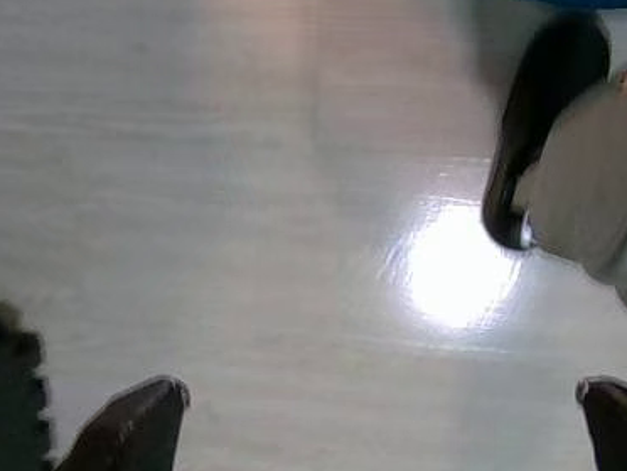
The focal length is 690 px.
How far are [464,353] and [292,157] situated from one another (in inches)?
8.77

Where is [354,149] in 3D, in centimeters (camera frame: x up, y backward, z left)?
(6.7, -54.9, -3.3)

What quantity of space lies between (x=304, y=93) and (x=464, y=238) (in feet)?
0.578

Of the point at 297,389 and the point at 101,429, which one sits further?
the point at 297,389

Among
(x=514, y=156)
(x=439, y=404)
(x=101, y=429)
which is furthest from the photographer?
(x=439, y=404)

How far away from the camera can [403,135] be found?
54.5cm

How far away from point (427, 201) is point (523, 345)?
15.2 cm

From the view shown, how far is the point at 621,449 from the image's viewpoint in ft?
0.314

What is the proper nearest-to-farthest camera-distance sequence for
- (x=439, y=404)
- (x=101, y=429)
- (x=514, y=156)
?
(x=101, y=429), (x=514, y=156), (x=439, y=404)

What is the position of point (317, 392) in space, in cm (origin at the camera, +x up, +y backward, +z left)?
(-14.1, -60.8, -0.4)

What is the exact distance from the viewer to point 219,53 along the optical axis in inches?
21.55

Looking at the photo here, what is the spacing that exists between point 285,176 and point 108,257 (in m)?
0.176

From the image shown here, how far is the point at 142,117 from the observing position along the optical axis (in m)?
0.571

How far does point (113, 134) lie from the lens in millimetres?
578

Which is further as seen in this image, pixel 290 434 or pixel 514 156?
pixel 290 434

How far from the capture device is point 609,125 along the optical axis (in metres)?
0.239

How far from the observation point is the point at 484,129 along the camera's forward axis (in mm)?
543

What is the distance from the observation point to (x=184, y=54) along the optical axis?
1.813 ft

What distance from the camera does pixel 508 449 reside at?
596 mm

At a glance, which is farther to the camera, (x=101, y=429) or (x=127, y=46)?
(x=127, y=46)

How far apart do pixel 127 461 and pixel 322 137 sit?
478 millimetres

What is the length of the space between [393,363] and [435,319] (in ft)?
0.174

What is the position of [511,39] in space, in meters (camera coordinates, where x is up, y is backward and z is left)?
(0.149, -0.529, -0.152)
